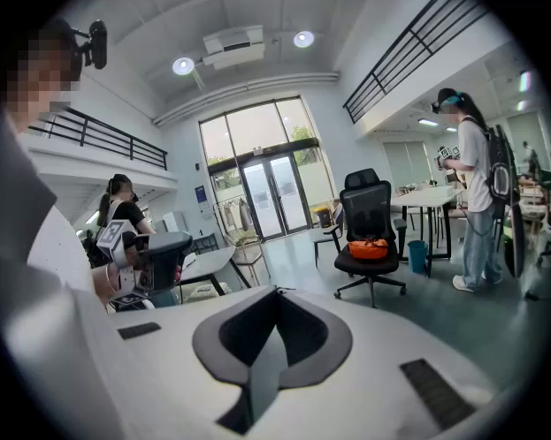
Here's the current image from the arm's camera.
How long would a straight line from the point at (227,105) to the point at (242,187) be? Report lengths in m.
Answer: ~2.77 m.
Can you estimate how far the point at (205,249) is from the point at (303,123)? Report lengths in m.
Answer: ~5.09 m.
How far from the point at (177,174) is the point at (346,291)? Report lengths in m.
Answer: ~4.88 m.
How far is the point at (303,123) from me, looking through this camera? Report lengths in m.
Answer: ~3.82 m.
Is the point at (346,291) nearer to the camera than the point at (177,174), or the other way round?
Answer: The point at (346,291).
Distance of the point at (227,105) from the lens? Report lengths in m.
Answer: ~3.34 m.
